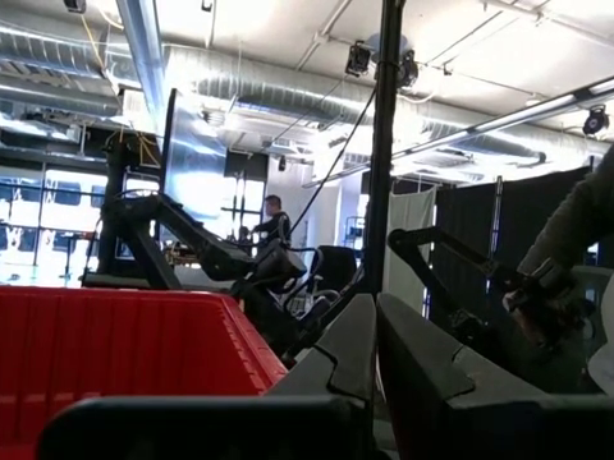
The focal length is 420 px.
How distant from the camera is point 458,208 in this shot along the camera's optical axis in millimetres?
3925

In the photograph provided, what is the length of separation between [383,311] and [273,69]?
4.683 meters

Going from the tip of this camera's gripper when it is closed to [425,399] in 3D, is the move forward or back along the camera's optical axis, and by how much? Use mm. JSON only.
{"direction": "back", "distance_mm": 44}

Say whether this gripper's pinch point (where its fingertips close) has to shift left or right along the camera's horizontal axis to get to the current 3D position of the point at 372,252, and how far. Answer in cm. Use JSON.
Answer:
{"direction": "right", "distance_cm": 11.6}

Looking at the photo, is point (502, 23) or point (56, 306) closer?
point (56, 306)

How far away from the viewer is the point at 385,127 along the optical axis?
2.710 ft

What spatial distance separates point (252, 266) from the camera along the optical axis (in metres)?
0.708

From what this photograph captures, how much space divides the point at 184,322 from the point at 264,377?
340mm

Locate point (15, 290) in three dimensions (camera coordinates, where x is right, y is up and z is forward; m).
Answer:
(-0.376, -0.079, 0.556)

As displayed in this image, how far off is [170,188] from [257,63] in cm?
359.0

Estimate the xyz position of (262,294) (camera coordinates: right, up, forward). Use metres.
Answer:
(-0.073, -0.109, 0.703)

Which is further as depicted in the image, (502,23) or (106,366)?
(502,23)

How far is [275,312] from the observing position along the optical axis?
2.281ft

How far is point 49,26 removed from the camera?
3783 mm

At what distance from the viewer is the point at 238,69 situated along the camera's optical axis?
434.9 cm

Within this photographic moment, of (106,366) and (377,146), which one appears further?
(377,146)

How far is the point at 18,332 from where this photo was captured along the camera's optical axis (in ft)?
1.812

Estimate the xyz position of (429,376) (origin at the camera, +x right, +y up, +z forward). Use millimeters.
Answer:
(19, -23, 63)

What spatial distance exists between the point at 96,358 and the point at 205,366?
0.144m

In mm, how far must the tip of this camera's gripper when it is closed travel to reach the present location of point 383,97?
793

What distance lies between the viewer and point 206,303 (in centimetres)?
61.6

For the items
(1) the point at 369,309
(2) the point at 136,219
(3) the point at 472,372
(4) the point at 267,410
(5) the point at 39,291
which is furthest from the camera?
(2) the point at 136,219

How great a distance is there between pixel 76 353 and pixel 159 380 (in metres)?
0.114

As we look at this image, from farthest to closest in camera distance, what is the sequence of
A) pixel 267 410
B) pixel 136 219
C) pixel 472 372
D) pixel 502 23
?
pixel 502 23 → pixel 136 219 → pixel 472 372 → pixel 267 410

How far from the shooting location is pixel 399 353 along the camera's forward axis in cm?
7.9

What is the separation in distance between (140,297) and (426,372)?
59.3 centimetres

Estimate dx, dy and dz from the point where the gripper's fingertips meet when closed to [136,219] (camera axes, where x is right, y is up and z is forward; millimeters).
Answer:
(-335, 40, 686)
